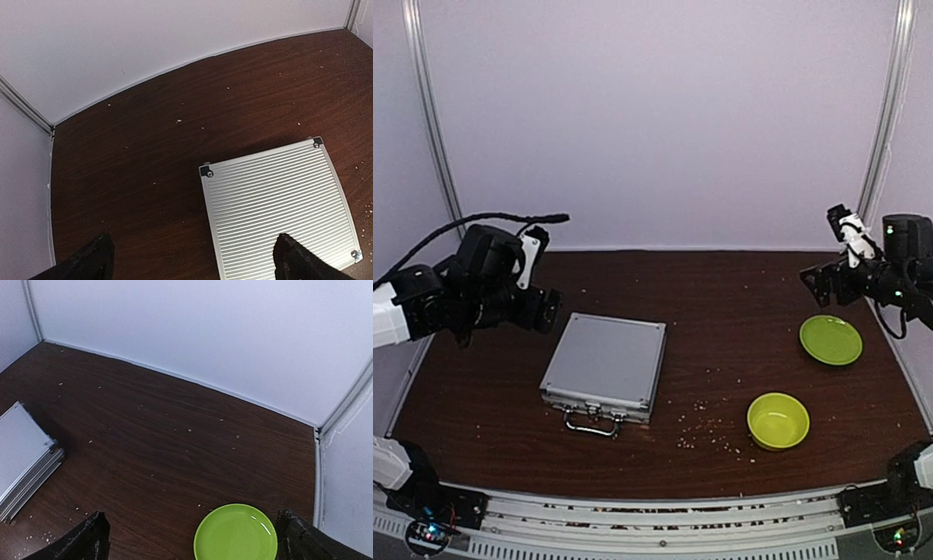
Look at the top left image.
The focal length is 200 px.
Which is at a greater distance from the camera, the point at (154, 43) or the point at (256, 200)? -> the point at (154, 43)
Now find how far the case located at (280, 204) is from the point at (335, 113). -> 10.8 inches
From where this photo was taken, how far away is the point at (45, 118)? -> 19.2 inches
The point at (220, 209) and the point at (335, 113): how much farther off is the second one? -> 3.9 inches
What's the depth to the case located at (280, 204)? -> 9.4 inches
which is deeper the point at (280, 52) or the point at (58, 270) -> the point at (280, 52)
